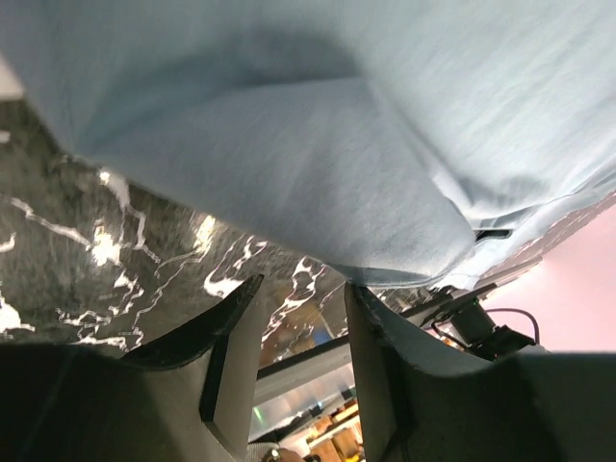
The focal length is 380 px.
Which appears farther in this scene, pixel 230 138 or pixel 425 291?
pixel 425 291

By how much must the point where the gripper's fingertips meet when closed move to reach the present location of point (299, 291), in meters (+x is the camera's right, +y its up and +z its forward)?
(-0.004, -0.017, 0.093)

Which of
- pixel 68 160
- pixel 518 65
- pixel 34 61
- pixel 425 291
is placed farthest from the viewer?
pixel 425 291

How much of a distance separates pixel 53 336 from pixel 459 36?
18.6cm

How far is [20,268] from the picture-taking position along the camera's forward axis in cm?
11.1

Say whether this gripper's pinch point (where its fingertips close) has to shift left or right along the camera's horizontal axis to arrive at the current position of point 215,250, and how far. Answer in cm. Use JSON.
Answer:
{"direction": "left", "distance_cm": 3.7}

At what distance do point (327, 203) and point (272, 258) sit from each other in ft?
0.247

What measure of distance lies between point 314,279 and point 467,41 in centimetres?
15.5

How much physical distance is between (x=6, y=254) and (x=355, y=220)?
103 mm

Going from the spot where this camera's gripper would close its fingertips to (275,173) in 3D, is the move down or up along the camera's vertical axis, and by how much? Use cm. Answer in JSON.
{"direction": "up", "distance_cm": 3.7}

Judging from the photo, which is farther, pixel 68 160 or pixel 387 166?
pixel 387 166

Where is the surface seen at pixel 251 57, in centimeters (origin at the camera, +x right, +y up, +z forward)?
(-1.4, 4.4, 9.2)

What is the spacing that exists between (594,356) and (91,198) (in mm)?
113

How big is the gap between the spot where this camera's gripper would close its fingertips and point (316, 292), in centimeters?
11.2

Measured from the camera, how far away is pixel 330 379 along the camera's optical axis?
65.5cm

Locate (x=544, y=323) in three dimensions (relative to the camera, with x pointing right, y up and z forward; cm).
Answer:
(55.7, -21.2, 88.1)

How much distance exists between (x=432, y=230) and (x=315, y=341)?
0.266 meters

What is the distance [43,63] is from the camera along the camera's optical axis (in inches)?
2.82

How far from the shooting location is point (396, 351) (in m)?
0.074

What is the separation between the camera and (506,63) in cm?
14.7

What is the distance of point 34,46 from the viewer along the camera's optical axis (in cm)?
6.9

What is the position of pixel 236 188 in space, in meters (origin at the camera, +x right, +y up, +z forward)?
(-0.020, 0.013, 0.104)

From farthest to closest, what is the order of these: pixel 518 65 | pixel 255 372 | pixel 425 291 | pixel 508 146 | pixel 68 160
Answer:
pixel 425 291 → pixel 508 146 → pixel 518 65 → pixel 255 372 → pixel 68 160

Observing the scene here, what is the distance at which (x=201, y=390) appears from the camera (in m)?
0.061

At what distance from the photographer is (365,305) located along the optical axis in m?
0.106

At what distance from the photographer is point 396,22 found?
4.13 inches

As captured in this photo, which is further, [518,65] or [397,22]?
[518,65]
